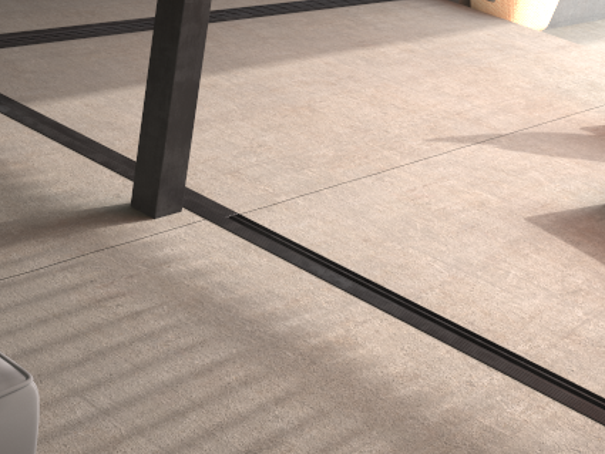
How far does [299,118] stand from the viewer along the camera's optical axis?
554cm

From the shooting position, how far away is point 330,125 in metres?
5.51

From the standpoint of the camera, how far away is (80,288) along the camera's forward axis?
3827mm

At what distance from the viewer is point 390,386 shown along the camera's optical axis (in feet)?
11.6

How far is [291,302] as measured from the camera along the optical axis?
12.8ft

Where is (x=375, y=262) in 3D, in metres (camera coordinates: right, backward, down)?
(0.25, -4.30, 0.12)

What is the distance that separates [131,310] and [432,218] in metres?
1.39

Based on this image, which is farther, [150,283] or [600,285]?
[600,285]

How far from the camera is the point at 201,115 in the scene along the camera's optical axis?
539 cm

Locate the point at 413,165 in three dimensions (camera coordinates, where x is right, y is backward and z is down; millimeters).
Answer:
(454, -5201, -248)

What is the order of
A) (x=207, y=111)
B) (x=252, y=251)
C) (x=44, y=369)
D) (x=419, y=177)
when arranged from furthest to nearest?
(x=207, y=111) > (x=419, y=177) > (x=252, y=251) > (x=44, y=369)

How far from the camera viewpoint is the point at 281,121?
17.9ft

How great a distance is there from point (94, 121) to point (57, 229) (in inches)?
42.4

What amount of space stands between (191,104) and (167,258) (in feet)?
1.73

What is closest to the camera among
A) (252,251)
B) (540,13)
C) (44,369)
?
(44,369)

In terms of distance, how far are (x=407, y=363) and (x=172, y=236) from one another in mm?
975

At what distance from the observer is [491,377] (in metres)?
3.65

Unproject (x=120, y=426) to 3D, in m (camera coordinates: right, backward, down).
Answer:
(-0.43, -3.22, 0.47)

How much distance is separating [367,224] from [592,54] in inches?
132

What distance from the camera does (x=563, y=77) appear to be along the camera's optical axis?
6.82 metres

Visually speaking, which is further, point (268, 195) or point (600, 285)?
point (268, 195)

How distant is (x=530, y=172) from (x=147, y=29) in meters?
2.22

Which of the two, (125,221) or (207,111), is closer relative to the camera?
(125,221)
